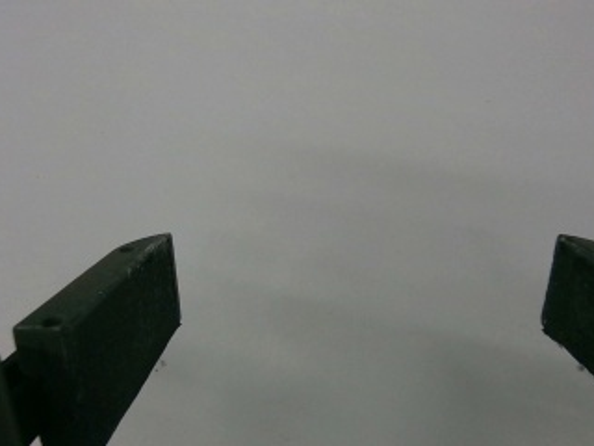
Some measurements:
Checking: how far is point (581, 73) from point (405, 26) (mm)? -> 92 millimetres.
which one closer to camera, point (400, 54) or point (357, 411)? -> Point (357, 411).
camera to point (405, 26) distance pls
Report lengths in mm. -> 218 millimetres.
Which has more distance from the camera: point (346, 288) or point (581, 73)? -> Point (581, 73).
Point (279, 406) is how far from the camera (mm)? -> 113 millimetres.
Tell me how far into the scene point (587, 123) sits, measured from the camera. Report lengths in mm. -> 167 millimetres.
